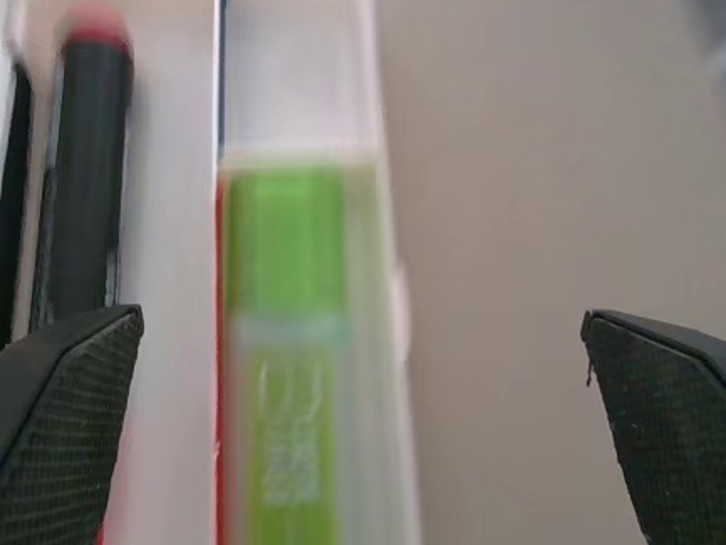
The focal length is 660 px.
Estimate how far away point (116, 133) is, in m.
0.158
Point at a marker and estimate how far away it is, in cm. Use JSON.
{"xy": [84, 181], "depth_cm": 15.1}
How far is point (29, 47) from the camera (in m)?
0.171
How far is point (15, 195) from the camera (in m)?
0.158
